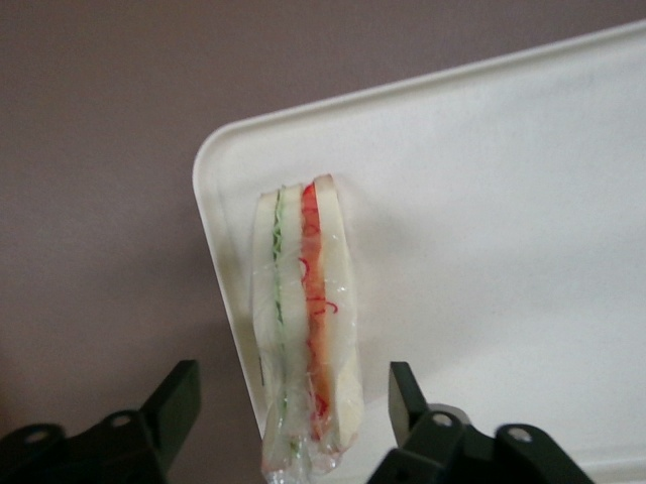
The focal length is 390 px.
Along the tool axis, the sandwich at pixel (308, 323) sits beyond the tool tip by 0.023 meters.
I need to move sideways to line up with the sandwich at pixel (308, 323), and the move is 0.004 meters to the right.
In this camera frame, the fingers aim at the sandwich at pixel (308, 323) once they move up.
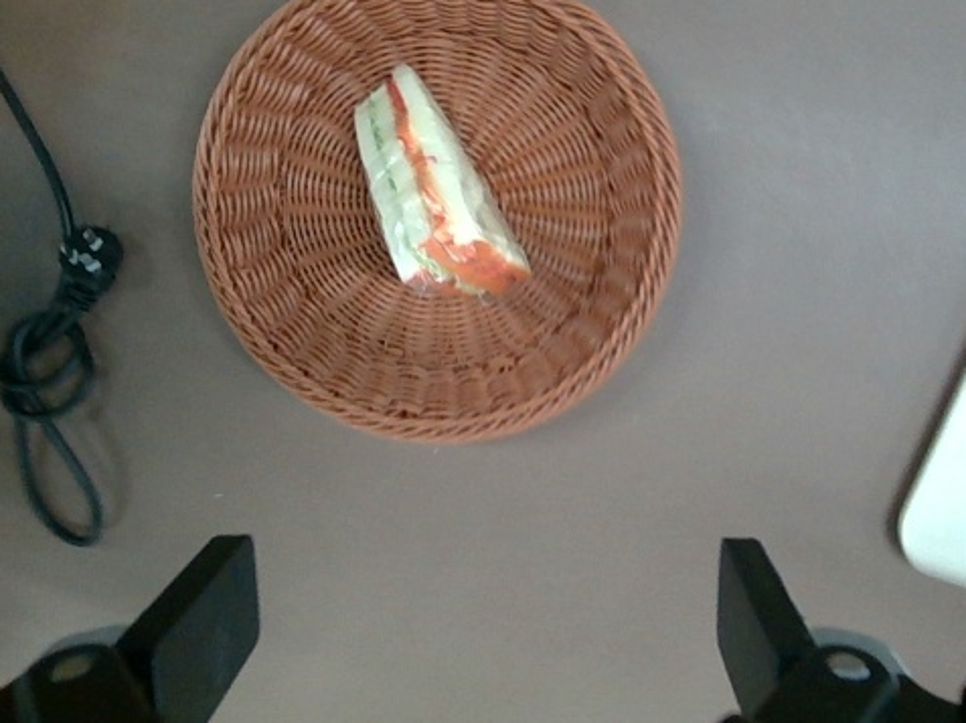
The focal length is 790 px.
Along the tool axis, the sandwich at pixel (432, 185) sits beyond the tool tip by 0.270 meters.
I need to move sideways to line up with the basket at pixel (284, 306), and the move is 0.158 meters to the left.
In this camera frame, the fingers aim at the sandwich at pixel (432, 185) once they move up.
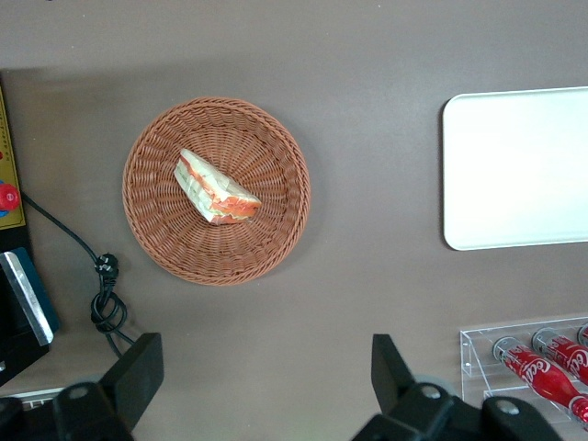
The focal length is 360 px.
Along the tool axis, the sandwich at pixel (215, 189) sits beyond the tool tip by 0.339 meters.
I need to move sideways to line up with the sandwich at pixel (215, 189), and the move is 0.097 meters to the left.
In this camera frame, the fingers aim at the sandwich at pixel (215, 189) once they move up.
